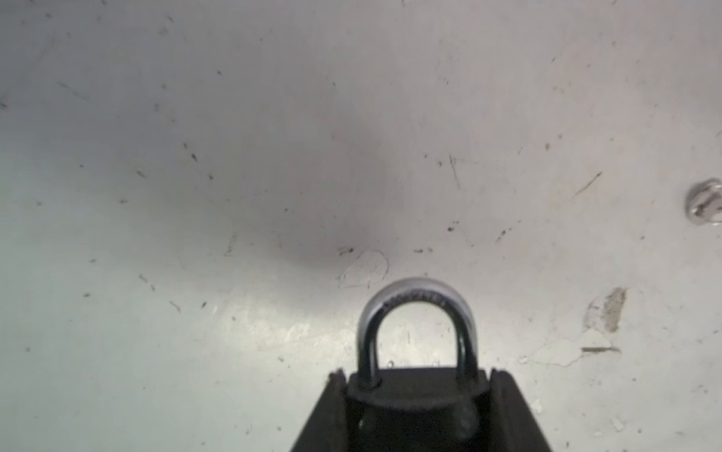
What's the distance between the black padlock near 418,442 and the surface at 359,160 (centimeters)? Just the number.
8.5
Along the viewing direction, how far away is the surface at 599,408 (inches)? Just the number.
6.6
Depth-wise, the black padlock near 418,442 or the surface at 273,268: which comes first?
black padlock near 418,442
